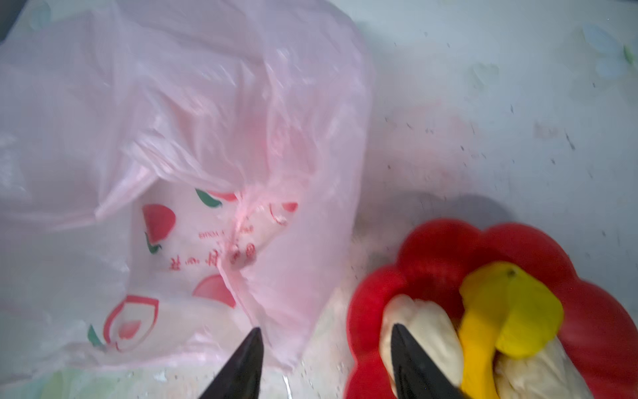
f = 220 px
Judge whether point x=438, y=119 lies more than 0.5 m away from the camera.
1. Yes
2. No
2
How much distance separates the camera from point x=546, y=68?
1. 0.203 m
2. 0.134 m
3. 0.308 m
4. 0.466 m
3
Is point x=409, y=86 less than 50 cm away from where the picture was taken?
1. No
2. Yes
2
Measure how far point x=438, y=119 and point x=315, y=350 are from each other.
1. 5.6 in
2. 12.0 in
2
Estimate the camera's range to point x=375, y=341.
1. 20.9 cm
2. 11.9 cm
1
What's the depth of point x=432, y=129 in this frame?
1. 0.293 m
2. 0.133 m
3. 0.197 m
1
